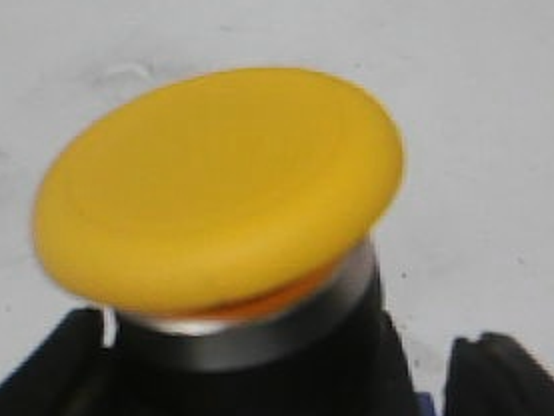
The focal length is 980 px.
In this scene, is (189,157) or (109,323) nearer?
(189,157)

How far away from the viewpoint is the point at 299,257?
0.099 m

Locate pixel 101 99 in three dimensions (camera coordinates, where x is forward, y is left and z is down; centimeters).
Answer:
(26.4, 4.7, -2.9)

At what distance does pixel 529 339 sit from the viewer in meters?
0.231

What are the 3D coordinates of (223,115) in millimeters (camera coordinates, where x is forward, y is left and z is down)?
(115, 6, -11)

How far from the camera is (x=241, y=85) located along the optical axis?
0.390 ft

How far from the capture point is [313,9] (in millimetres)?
285

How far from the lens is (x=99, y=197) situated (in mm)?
106

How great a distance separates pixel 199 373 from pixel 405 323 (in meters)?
0.133

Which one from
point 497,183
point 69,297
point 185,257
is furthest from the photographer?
point 497,183

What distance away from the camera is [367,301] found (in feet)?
0.364

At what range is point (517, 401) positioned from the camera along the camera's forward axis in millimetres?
98

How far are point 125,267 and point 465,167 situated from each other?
17.2 centimetres

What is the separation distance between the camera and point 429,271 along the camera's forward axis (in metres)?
0.240

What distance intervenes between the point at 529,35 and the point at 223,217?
205 millimetres

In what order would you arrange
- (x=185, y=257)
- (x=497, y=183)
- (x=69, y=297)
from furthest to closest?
(x=497, y=183) > (x=69, y=297) > (x=185, y=257)

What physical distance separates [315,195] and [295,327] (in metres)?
0.014

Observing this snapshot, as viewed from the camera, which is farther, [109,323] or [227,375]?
[109,323]

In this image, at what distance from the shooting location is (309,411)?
0.356 ft

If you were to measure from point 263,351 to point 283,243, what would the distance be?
0.013m

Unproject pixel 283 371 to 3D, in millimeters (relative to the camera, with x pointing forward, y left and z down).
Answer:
(105, -1, 17)

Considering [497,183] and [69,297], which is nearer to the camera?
[69,297]

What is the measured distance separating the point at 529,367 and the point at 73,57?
0.639 feet
